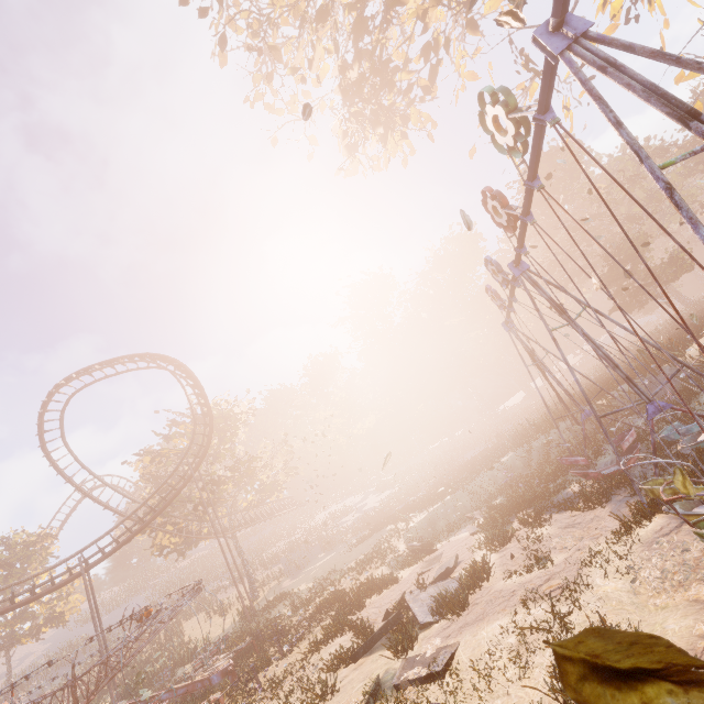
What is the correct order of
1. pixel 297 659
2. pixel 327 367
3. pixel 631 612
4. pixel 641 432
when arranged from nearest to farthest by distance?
pixel 631 612 < pixel 297 659 < pixel 641 432 < pixel 327 367

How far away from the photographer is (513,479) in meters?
18.9

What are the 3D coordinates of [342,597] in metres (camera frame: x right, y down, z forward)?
(-0.44, 11.45, 16.39)

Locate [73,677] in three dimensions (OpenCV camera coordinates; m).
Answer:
(-8.96, 10.44, 11.30)

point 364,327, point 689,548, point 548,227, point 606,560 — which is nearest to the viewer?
point 689,548

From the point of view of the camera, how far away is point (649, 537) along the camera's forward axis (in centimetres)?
662

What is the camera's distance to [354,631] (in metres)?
10.9

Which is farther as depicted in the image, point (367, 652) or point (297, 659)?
point (297, 659)

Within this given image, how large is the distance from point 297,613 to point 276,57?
2659 centimetres

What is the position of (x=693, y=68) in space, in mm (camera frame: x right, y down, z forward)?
(3080, -2554, 3174)

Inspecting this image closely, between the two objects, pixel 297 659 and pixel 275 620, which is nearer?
pixel 297 659

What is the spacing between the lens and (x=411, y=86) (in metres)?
18.8

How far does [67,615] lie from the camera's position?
36625mm

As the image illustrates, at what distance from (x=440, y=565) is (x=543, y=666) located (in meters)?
8.49

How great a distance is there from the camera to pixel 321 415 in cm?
6244

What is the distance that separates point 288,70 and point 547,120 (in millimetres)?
17069

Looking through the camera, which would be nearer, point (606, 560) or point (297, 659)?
point (606, 560)

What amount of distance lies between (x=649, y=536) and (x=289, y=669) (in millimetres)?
11194

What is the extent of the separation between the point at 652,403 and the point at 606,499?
3903mm

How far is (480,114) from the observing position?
595 cm

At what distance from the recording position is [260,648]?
16484 mm

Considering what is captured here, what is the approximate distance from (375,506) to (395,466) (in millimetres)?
20587

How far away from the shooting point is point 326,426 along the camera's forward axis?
214 feet
